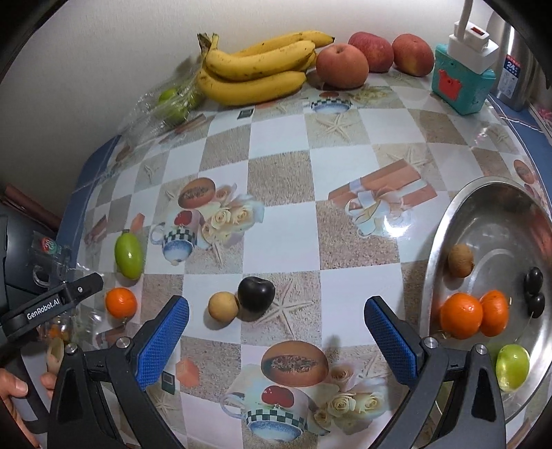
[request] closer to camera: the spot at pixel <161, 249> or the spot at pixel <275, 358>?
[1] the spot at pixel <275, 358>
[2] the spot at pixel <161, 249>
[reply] [1]
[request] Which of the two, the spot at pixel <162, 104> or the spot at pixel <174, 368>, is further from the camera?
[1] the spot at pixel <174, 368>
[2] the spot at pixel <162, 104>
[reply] [2]
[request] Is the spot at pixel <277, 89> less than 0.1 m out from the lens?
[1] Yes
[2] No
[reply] [2]
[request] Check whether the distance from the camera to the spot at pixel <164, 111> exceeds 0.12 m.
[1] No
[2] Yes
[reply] [2]
